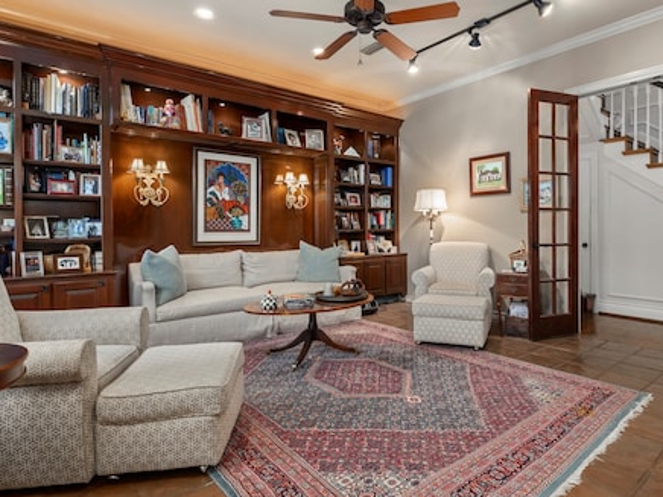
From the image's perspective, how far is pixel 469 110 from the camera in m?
4.78

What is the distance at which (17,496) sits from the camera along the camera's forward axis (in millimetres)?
1796

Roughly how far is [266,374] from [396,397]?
1.01 m

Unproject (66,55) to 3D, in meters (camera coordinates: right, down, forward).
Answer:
(-2.29, -1.70, 3.66)

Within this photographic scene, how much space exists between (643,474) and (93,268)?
13.8 feet

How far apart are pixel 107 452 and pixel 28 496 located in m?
0.31

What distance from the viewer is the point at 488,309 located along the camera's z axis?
353 cm

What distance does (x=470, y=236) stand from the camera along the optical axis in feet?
15.8

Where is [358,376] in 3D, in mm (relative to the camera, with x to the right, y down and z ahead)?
(208, 905, 2917)

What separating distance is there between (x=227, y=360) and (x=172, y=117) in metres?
3.03

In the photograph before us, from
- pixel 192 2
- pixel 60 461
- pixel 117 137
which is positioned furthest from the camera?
pixel 117 137

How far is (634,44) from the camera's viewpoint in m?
3.28

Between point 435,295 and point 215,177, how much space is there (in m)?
2.81

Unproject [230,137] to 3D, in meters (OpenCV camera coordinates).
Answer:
(-1.07, -1.22, 4.44)

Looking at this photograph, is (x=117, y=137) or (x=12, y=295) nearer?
(x=12, y=295)

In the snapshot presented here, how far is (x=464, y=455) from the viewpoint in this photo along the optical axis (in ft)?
6.15

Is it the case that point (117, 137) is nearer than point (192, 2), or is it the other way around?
point (192, 2)

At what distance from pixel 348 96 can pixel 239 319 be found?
3500mm

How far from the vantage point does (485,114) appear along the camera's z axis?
4586 millimetres

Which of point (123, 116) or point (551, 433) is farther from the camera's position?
point (123, 116)

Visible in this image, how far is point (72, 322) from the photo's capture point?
2.39 metres

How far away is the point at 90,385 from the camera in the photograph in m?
1.81

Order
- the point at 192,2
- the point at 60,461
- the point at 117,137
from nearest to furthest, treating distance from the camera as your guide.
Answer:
the point at 60,461, the point at 192,2, the point at 117,137
